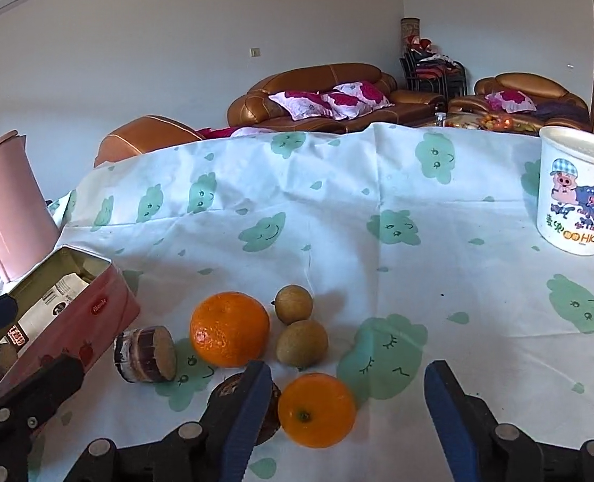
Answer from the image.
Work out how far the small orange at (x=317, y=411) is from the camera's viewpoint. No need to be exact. Approximately 114 millimetres.
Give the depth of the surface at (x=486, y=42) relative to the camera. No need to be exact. The surface at (x=486, y=42) sits about 3021 millimetres away.
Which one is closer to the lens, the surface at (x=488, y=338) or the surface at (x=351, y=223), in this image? I'd say the surface at (x=488, y=338).
